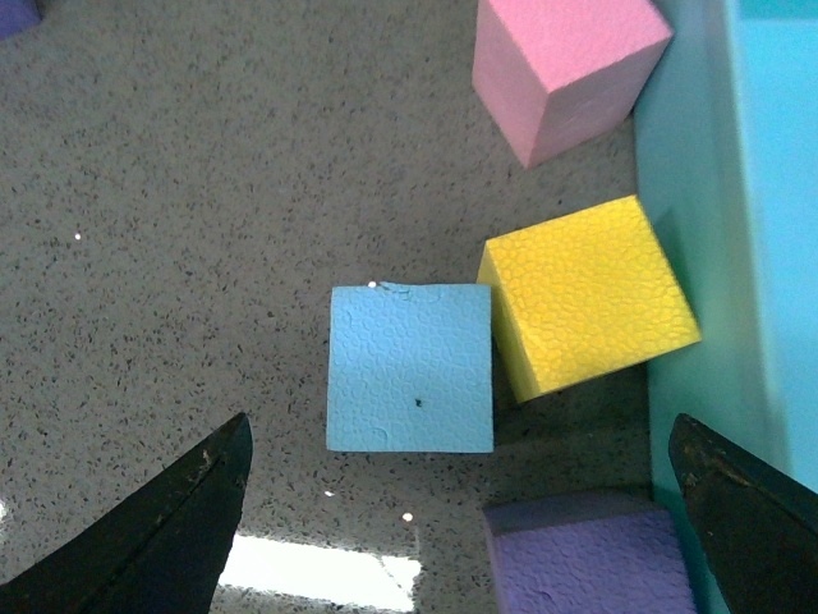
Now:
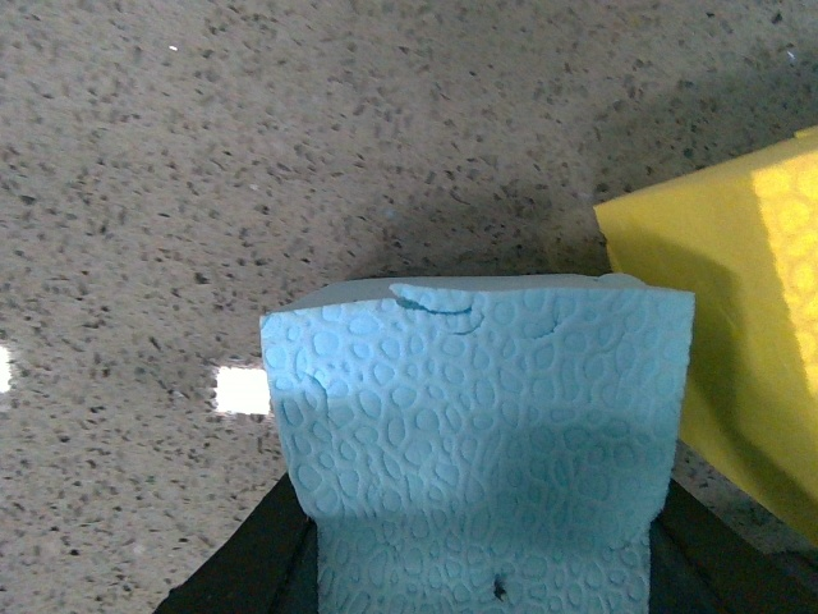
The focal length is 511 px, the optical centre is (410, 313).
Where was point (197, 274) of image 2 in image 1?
[269, 312]
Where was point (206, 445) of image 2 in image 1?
[258, 407]
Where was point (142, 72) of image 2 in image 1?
[257, 217]
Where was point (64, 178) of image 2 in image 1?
[210, 263]
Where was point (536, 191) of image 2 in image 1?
[445, 276]
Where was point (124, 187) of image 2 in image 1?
[239, 268]
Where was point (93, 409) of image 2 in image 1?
[198, 384]
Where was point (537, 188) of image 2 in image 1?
[446, 275]
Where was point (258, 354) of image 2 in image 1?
[295, 355]
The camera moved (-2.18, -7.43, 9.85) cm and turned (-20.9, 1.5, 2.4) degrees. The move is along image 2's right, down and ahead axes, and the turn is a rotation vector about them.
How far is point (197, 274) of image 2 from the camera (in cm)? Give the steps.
Match in image 1: (269, 312)
Lens distortion: small
With the camera's turn undone = (269, 312) rotated by (20.9, -1.5, -2.4) degrees = (240, 123)
Shift in y = 123 − 274 = -151 px
Pixels from centre = 123 − 313 = -190 px
Depth = (focal length × move down − pixels from centre × move ahead) ÷ shift = (511 × (-7.43) − (-190) × 9.85) ÷ (-151) = (-3796.73 − (-1871.5)) ÷ (-151) = -1925.23 ÷ (-151) = 12.7 cm
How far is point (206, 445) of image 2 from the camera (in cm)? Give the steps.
Match in image 1: (258, 407)
Lens distortion: small
With the camera's turn undone = (258, 407) rotated by (20.9, -1.5, -2.4) degrees = (244, 225)
Shift in y = 225 − 445 = -220 px
Pixels from centre = 225 − 313 = -88 px
Depth = (focal length × move down − pixels from centre × move ahead) ÷ shift = (511 × (-7.43) − (-88) × 9.85) ÷ (-220) = (-3796.73 − (-866.8)) ÷ (-220) = -2929.93 ÷ (-220) = 13.3 cm
